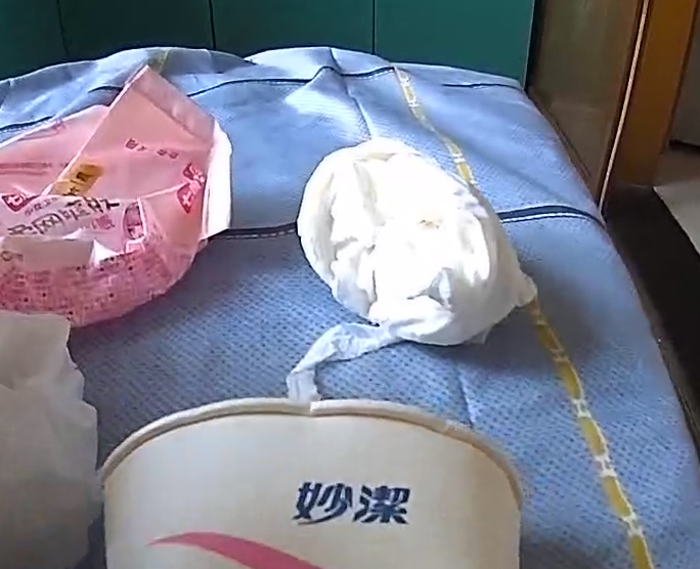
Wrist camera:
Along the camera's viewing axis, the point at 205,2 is 1551 millimeters out.
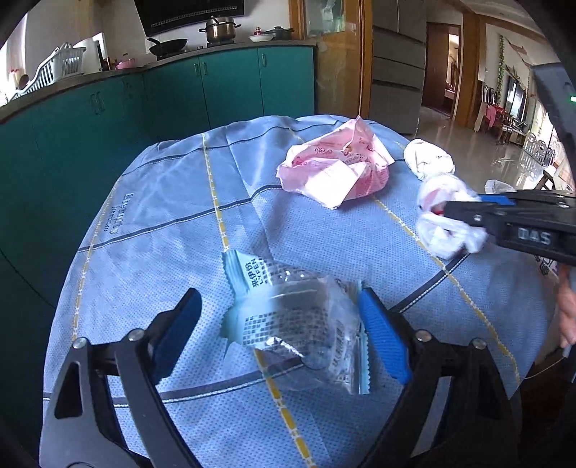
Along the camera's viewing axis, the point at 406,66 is 1236 millimeters out.
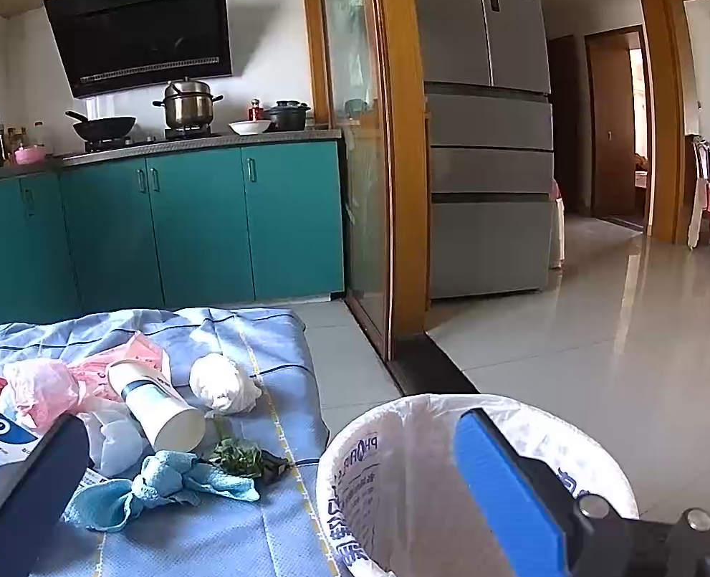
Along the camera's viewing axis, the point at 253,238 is 1910 millimeters out.
